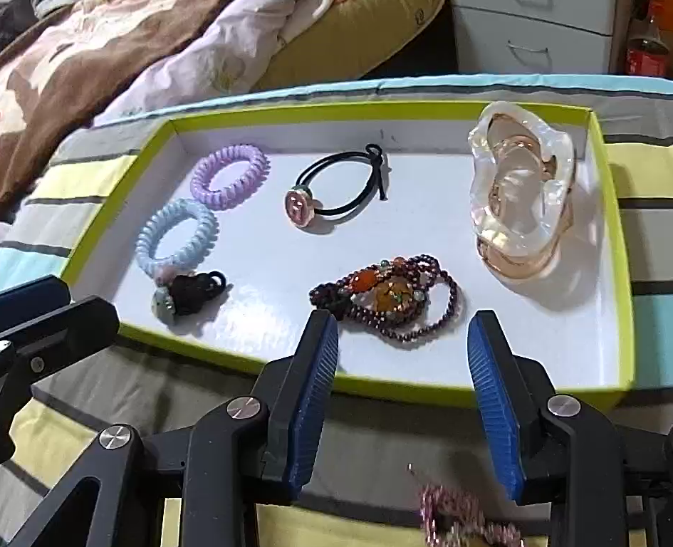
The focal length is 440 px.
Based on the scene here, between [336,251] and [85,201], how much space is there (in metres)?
0.23

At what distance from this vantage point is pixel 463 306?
181 millimetres

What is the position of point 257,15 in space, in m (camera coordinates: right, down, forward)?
(-0.137, -0.395, 0.593)

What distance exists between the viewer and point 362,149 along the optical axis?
25.3 centimetres

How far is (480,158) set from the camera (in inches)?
7.10

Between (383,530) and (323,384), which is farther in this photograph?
(383,530)

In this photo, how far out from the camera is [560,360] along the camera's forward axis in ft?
0.51

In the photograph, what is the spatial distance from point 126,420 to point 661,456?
214mm

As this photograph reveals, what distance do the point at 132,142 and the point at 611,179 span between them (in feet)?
1.18

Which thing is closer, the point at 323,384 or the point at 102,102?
the point at 323,384

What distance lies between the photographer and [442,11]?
885 mm

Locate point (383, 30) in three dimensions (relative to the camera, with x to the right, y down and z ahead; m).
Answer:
(0.084, -0.485, 0.779)

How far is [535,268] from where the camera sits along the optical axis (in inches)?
6.42

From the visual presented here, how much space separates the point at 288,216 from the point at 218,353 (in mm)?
91

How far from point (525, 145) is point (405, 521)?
0.17 metres

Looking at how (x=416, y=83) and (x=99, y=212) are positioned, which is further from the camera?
(x=416, y=83)

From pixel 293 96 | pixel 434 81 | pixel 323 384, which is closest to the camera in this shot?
pixel 323 384

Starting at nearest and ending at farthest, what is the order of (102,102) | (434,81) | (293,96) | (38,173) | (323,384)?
(323,384) → (434,81) → (293,96) → (38,173) → (102,102)

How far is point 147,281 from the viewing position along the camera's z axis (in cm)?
23.8

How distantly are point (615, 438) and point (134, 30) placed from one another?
100.2cm

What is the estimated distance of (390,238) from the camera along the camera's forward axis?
21.2 cm

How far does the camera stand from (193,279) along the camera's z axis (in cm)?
21.1

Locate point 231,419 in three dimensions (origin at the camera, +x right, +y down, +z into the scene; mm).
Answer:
(-21, 29, 82)
